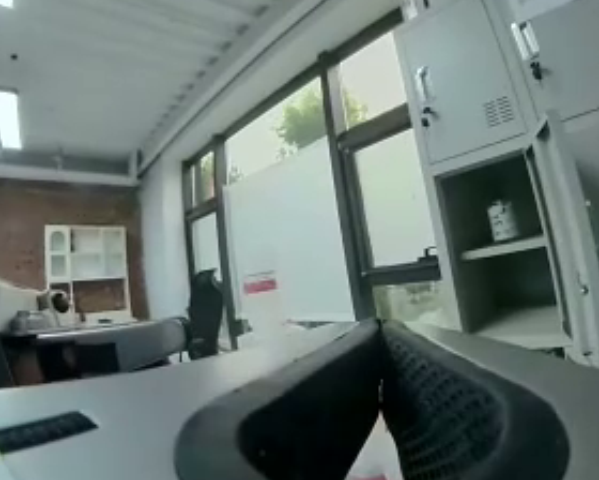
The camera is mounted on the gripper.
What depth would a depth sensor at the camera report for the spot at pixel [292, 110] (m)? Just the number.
2.45
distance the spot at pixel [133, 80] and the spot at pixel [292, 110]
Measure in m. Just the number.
1.51
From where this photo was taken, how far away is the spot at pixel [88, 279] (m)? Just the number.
4.05
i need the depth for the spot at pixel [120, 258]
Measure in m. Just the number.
4.32
